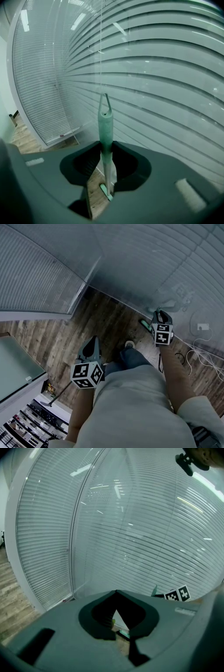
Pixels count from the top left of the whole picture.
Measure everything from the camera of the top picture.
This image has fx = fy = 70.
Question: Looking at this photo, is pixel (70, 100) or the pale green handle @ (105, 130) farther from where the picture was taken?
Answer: pixel (70, 100)

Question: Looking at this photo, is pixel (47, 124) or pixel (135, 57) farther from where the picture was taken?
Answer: pixel (47, 124)

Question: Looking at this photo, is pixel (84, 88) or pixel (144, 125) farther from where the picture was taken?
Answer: pixel (84, 88)

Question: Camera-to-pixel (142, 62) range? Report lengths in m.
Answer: 0.068m

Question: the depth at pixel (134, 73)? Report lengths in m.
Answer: 0.081m

